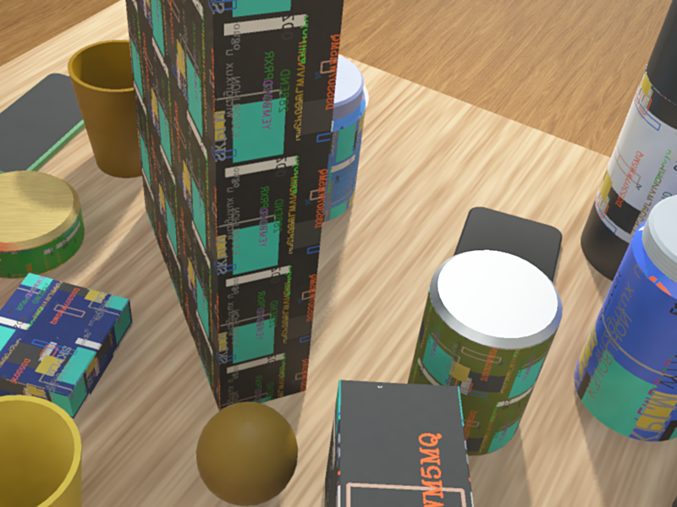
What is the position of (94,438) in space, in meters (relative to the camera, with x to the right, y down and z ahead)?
(-0.145, 0.111, 0.503)

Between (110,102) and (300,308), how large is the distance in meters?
0.243

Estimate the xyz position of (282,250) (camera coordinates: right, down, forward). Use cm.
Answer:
(-3.0, -0.2, 44.3)

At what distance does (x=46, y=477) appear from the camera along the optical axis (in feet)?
1.457

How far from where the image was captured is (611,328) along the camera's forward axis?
50.2cm

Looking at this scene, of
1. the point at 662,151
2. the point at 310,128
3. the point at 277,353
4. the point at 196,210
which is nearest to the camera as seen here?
the point at 310,128

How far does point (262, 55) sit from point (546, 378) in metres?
0.318

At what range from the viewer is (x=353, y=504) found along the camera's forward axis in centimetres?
38.0

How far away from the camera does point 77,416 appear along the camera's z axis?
512 mm

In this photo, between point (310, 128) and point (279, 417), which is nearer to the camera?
point (310, 128)

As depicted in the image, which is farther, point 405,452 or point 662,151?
point 662,151

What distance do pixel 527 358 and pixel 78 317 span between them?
0.279m

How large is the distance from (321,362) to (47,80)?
15.28 inches

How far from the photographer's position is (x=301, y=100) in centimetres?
38.1

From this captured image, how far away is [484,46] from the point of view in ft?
7.495

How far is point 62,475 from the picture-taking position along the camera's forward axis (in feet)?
1.432

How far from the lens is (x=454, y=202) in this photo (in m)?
0.691

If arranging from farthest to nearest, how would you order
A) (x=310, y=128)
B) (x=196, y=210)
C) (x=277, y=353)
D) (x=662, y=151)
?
1. (x=662, y=151)
2. (x=277, y=353)
3. (x=196, y=210)
4. (x=310, y=128)

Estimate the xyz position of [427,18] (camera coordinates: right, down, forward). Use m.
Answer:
(0.251, -0.662, 2.370)

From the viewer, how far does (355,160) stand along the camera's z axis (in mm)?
634

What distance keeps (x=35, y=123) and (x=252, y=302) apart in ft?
1.138

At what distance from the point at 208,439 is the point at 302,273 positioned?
103 millimetres
